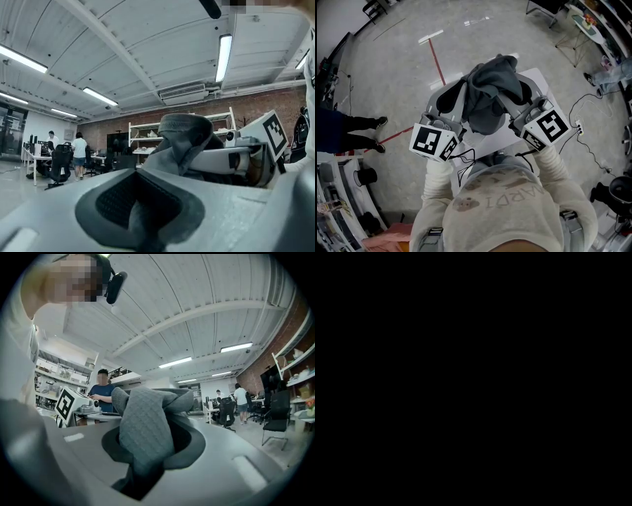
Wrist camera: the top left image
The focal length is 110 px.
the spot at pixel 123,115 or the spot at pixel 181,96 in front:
The spot at pixel 181,96
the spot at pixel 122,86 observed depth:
2.9 m
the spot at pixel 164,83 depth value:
3.0 m
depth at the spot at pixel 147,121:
4.1 m
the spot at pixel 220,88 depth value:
3.0 m
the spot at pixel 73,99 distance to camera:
3.2 m
